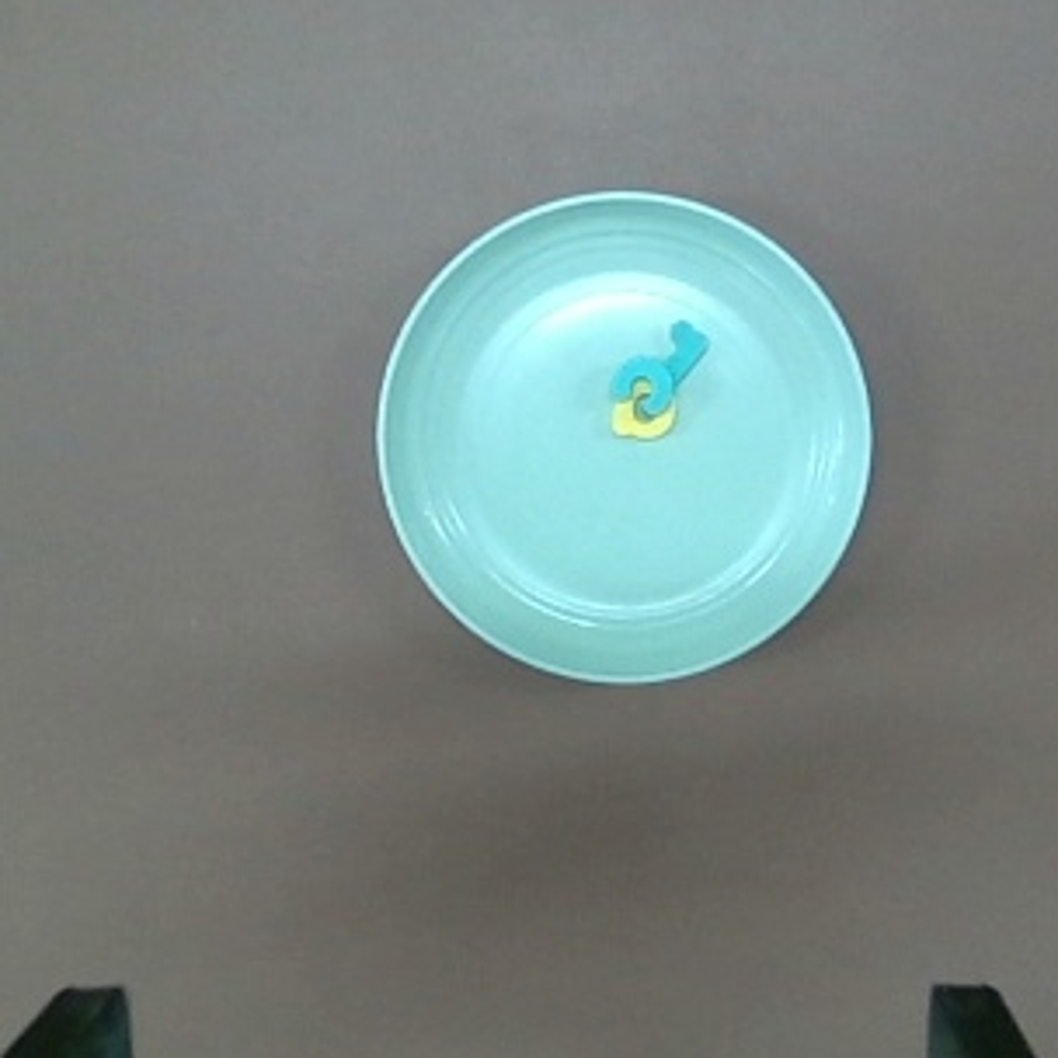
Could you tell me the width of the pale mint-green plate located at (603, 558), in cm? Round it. 20 cm
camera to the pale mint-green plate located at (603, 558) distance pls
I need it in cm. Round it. 56 cm
